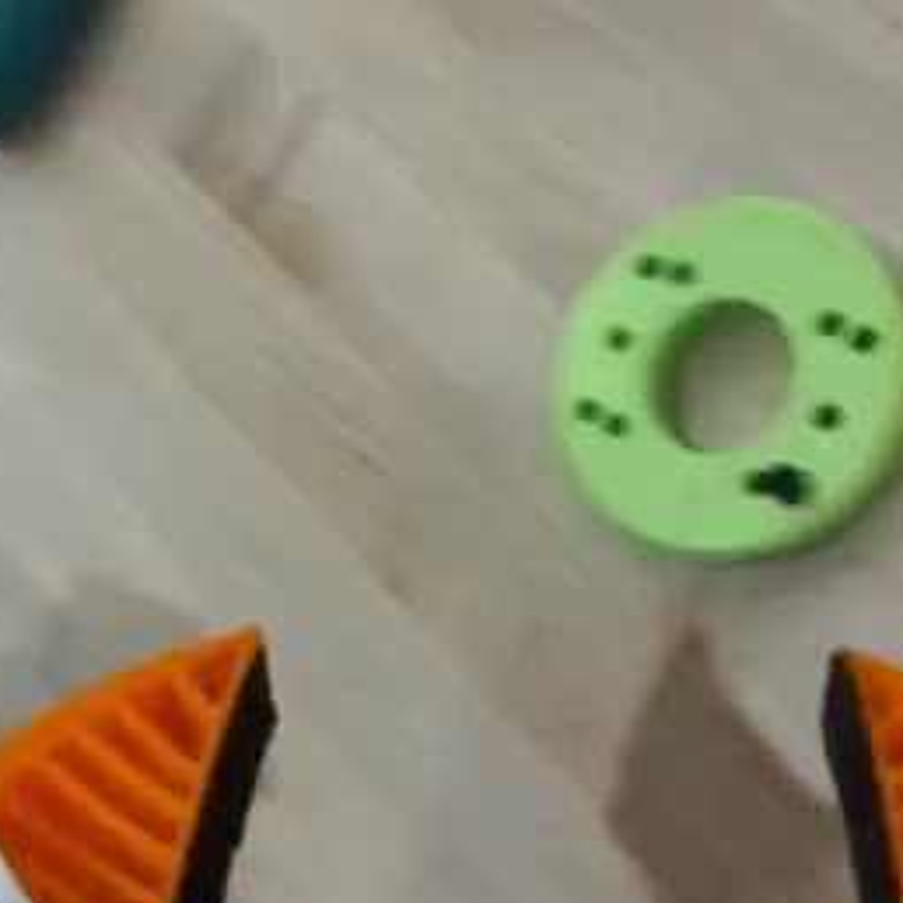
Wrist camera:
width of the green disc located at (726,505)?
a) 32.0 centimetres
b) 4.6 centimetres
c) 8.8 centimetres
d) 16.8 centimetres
c
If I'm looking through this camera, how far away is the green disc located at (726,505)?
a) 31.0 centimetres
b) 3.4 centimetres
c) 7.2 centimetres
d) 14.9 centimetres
a
